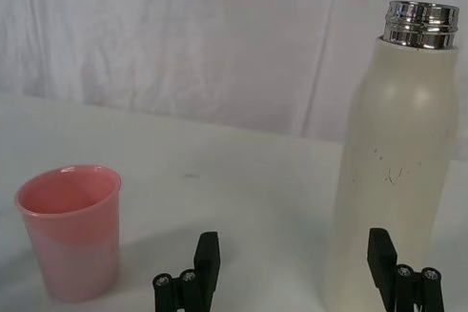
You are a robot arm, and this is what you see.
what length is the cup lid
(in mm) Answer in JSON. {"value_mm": 99}
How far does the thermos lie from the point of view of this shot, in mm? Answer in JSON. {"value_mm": 218}
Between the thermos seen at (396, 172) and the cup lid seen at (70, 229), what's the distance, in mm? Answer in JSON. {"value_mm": 214}
